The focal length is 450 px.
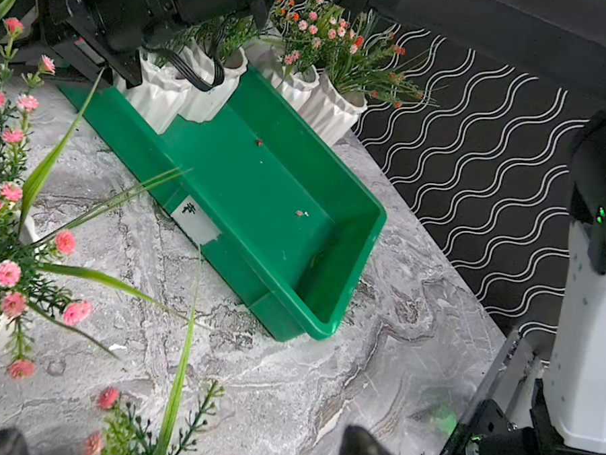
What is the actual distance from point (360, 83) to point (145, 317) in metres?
0.444

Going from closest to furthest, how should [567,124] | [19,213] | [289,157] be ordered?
[19,213] < [289,157] < [567,124]

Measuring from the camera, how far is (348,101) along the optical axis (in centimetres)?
68.4

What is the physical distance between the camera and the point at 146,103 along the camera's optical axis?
1.393 feet

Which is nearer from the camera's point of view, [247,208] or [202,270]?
[202,270]

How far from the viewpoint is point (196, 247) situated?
447 mm

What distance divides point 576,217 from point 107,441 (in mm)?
357

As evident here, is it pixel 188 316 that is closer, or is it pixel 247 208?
pixel 188 316

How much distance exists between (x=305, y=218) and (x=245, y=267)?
193 mm

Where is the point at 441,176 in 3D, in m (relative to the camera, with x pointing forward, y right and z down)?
(0.845, 0.219, -0.084)

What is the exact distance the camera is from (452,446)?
568mm

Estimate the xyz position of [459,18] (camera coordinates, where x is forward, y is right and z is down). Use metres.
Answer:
(0.276, 0.082, -0.110)

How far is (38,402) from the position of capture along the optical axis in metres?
0.278

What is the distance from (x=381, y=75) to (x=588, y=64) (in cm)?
40.2

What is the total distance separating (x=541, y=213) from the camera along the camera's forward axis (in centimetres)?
78.2

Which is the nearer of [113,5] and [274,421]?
[113,5]

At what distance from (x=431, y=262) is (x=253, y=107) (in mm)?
359

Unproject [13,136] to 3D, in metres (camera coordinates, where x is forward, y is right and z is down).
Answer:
(0.188, -0.138, -0.041)

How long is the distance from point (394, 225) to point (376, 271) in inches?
4.94

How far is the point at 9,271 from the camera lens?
169 millimetres

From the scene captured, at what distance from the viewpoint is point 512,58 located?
0.951 feet

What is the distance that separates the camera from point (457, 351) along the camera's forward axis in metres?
0.684

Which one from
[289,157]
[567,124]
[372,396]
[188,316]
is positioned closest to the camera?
[188,316]
